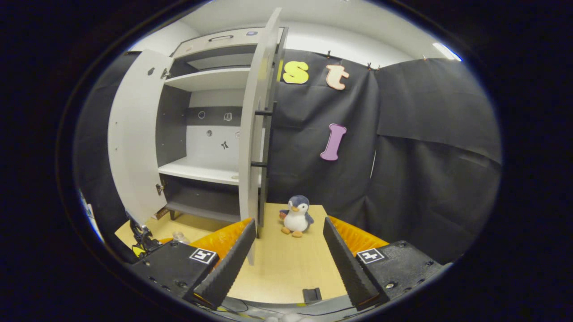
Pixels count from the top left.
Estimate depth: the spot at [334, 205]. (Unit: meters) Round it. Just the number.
1.13

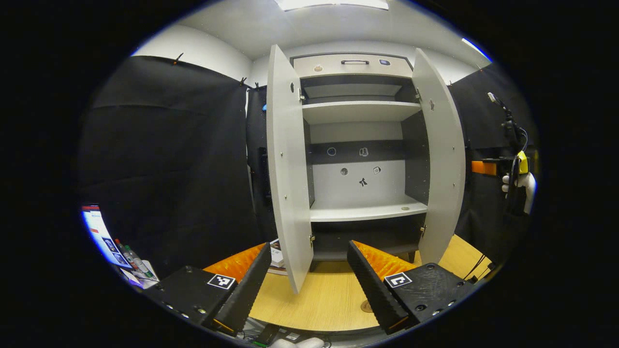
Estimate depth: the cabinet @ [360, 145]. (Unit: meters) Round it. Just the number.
0.70

